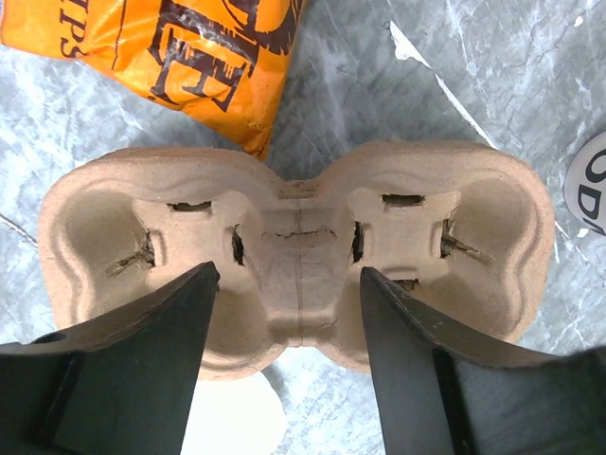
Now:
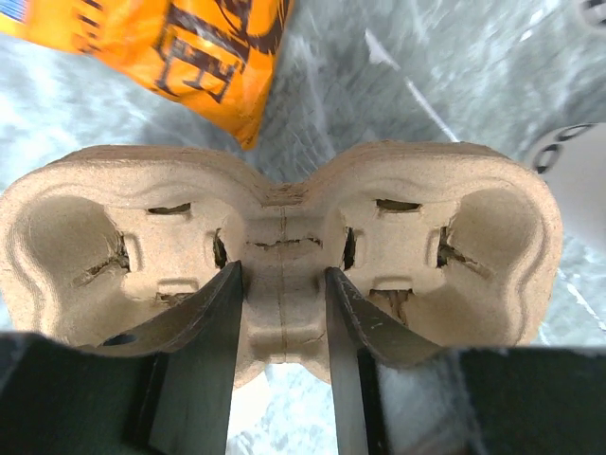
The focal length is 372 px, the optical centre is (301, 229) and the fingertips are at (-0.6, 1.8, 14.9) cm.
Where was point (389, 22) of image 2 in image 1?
[418, 12]
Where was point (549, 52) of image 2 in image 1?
[605, 40]
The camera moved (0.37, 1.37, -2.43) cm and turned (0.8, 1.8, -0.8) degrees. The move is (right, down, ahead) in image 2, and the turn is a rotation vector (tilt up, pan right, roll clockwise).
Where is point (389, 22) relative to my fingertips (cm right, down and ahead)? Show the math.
Match in image 1: (418, 12)
Lens distortion: small
Without the rotation = (418, 12) rotated by (-0.8, -1.8, 0.8) degrees = (407, 22)
Parallax in x = 407 − 389 = 18 px
Pixels from centre = 407 − 301 = 106 px
Depth = (focal length × move right − pixels from centre × move ahead) / parallax = (372 × 0.37 − 106 × (-2.43)) / 18 = (137.64 − (-257.58)) / 18 = 395.22 / 18 = 22.0 cm
Right of the camera ≈ 5.3 cm
Down from the camera ≈ -12.4 cm
Offset = (right, down, depth) − fingertips = (5.3, -12.4, 22.0) − (-0.6, 1.8, 14.9) = (5.9, -14.2, 7.1) cm
Is that point where the fingertips would close? no
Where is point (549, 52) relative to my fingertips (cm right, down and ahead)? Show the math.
Match in image 1: (605, 40)
Lens distortion: small
Without the rotation = (605, 40) rotated by (-0.8, -1.8, 0.8) degrees = (587, 55)
Parallax in x = 587 − 549 = 38 px
Pixels from centre = 587 − 301 = 286 px
Depth = (focal length × move right − pixels from centre × move ahead) / parallax = (372 × 0.37 − 286 × (-2.43)) / 38 = (137.64 − (-694.98)) / 38 = 832.62 / 38 = 21.9 cm
Right of the camera ≈ 14.8 cm
Down from the camera ≈ -10.6 cm
Offset = (right, down, depth) − fingertips = (14.8, -10.6, 21.9) − (-0.6, 1.8, 14.9) = (15.4, -12.4, 7.0) cm
Is that point where the fingertips would close? no
